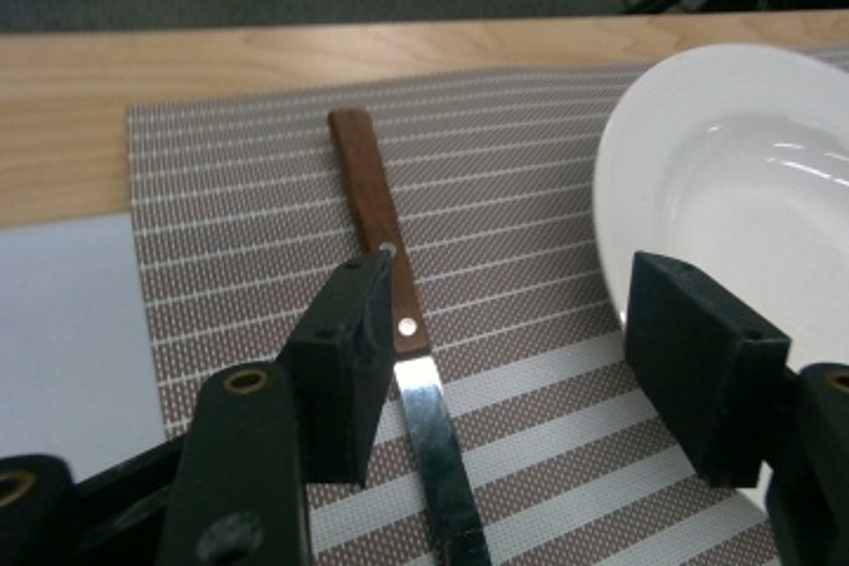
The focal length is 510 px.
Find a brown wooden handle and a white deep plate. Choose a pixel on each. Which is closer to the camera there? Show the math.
Brown wooden handle: pixel (373, 199), depth ≈ 18.4 cm
White deep plate: pixel (788, 199), depth ≈ 23.8 cm
Compare the depths: 18.4 < 23.8
Closer to the camera: brown wooden handle
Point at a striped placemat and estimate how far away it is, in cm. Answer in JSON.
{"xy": [527, 142], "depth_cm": 22.8}
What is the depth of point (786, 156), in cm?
23.7
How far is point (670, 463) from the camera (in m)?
0.18
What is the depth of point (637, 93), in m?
0.20
